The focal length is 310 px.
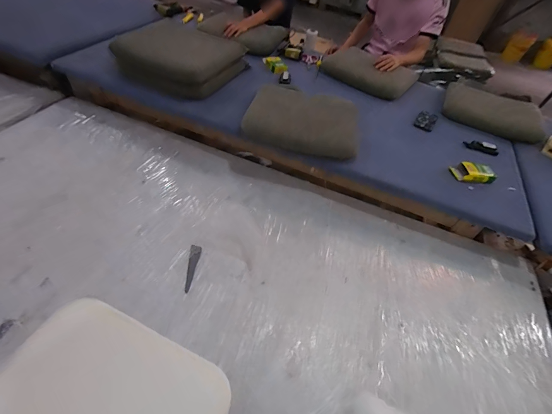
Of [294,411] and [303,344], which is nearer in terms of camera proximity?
[294,411]

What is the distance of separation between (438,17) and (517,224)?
1255 millimetres

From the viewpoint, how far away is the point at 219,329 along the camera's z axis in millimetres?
798

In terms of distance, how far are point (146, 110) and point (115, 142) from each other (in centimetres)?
22.9

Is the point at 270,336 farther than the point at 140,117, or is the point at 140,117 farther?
the point at 140,117

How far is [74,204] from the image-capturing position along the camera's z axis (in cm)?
98.8

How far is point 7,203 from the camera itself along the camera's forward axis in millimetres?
976

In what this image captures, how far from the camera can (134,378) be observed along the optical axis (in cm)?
65.7

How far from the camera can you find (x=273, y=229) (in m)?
1.033

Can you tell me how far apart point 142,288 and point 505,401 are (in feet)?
3.207

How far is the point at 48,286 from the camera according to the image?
81.2 cm

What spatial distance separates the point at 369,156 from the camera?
1191 millimetres

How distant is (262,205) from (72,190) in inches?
25.15

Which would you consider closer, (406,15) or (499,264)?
(499,264)

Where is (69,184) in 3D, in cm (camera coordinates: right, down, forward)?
(-70.9, -7.6, 105.0)

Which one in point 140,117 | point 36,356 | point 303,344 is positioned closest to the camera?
point 36,356

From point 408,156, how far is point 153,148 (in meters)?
1.017

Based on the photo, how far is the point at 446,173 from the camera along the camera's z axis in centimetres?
115.6

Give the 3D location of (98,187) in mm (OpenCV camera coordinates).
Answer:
(-609, -68, 1052)

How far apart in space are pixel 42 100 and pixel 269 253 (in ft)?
4.072

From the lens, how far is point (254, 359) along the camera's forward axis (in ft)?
2.501

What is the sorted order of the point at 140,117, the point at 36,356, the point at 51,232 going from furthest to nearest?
the point at 140,117 > the point at 51,232 > the point at 36,356

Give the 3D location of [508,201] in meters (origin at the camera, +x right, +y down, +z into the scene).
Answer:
(0.803, -0.019, 1.057)
